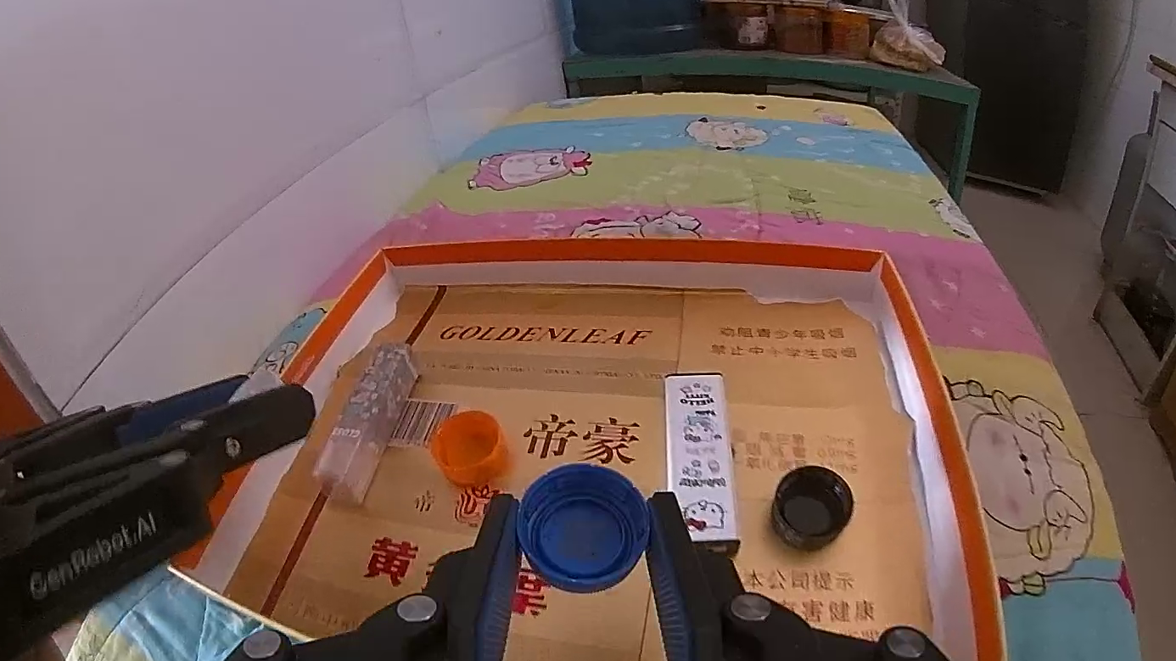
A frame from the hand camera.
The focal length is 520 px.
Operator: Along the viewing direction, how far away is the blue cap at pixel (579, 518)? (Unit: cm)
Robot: The depth is 12.0 cm.
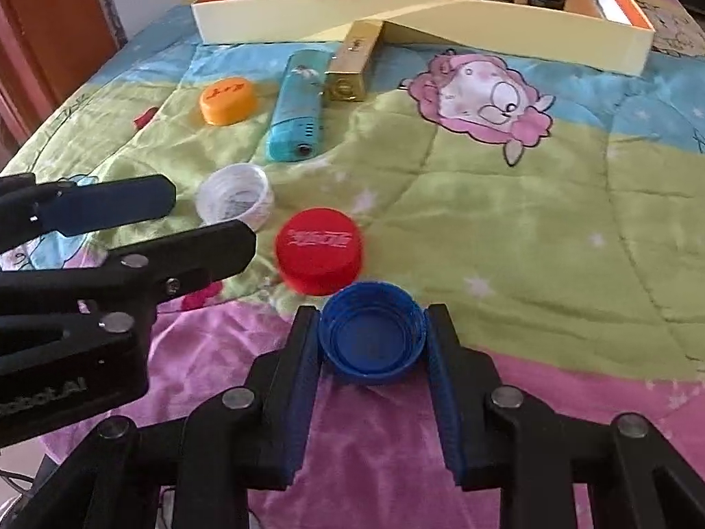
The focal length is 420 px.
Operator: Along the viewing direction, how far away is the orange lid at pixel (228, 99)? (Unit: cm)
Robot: The depth is 20.1 cm.
